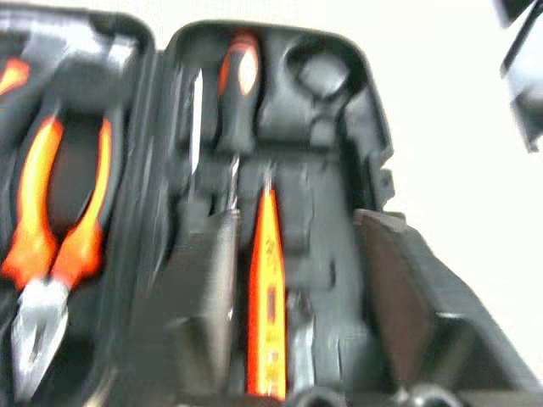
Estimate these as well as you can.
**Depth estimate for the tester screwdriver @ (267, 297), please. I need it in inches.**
6.1 in.

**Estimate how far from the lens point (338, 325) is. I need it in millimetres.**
The camera is 165 mm from point (338, 325).

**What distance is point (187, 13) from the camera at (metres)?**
Close to 0.265 m.

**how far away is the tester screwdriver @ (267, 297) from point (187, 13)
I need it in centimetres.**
Roughly 23.5 cm.

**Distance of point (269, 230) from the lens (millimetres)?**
I'd estimate 172 mm.

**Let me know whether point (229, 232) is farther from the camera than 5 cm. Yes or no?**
Yes.

